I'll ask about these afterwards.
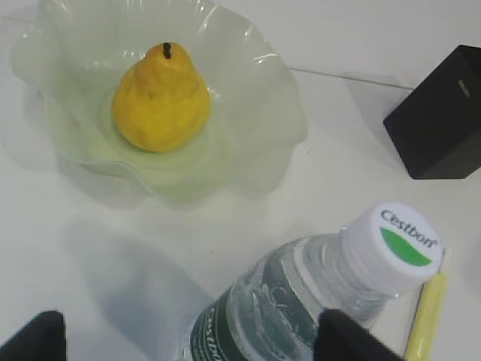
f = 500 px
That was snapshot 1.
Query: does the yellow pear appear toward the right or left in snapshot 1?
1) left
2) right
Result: 1)
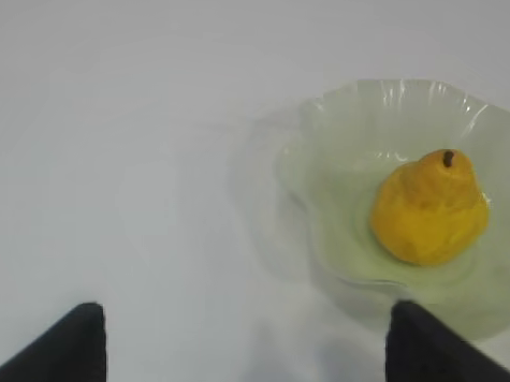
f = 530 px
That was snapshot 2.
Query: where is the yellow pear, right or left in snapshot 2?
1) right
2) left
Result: 1)
